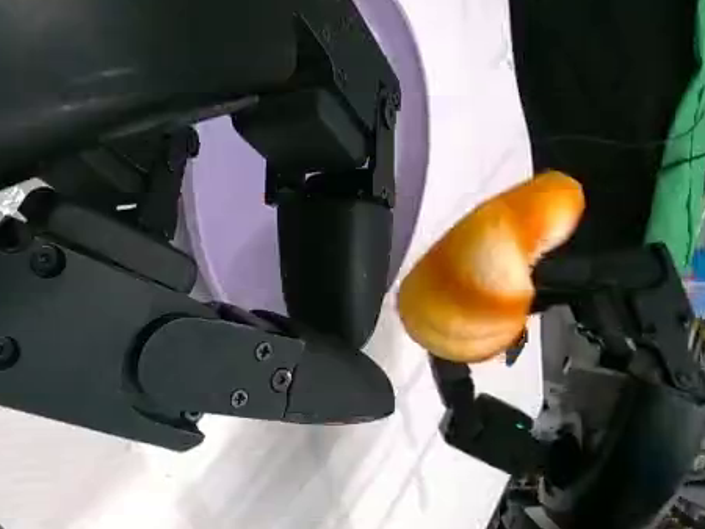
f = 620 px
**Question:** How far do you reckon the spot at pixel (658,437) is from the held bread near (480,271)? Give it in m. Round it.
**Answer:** Estimated: 0.11 m.

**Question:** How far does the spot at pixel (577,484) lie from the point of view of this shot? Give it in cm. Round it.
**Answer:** Estimated at 27 cm.

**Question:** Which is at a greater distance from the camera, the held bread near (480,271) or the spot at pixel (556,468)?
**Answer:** It's the spot at pixel (556,468).

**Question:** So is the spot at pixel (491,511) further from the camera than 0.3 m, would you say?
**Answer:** yes

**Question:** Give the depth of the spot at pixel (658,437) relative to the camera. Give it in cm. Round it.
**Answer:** 26 cm, roughly.

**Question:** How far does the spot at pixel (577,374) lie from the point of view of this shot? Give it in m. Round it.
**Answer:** Close to 0.29 m.

